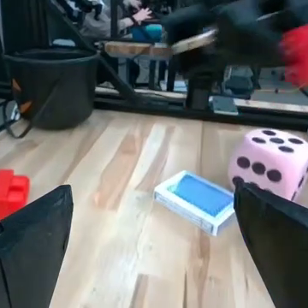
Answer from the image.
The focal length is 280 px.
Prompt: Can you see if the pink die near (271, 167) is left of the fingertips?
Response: No.

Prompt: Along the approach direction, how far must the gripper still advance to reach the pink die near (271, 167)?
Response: 197 millimetres.

